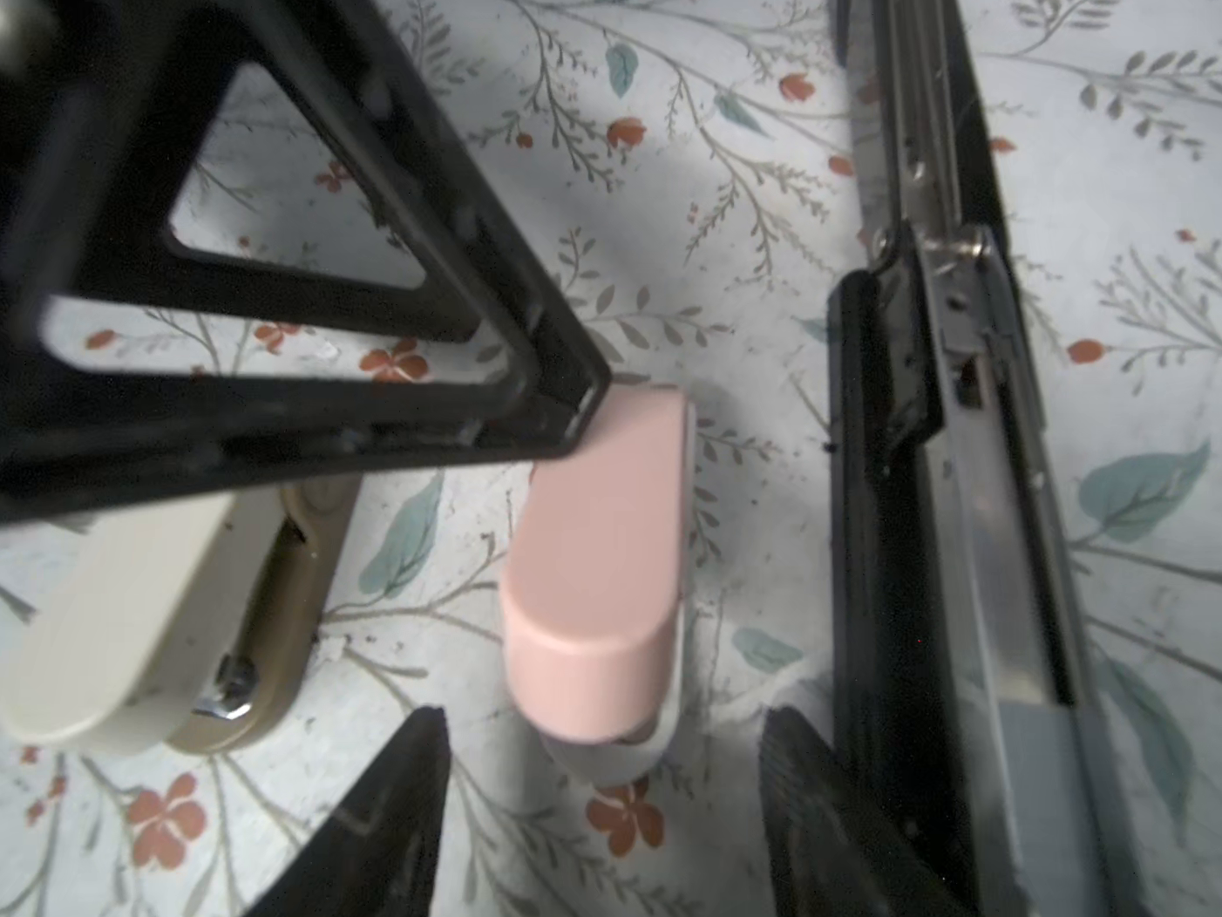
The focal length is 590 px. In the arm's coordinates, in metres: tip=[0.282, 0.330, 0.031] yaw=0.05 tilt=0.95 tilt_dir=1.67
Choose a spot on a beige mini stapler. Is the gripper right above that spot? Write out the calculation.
Beige mini stapler: pixel (162, 649)
Going straight down, the gripper lands at: (606, 739)
Offset right in the image ~ -0.065 m
Offset up in the image ~ 0.012 m
Image right, in the arm's axes = (cos(yaw), sin(yaw)) = (cos(0.05), sin(0.05)) = (0.999, 0.050)
Image up, in the arm's axes = (-sin(yaw), cos(yaw)) = (-0.050, 0.999)
Move = offset right * image right + offset up * image up = -0.065 * (0.999, 0.050) + 0.012 * (-0.050, 0.999) = (-0.066, 0.009) m
Goal = tip + move = (0.282, 0.330) + (-0.066, 0.009) = (0.216, 0.339) m
Length of the move = sqrt((-0.066)**2 + 0.009**2) = 0.067 m
Lined up (within 0.02 m)? 0.067 >= 0.02, so no
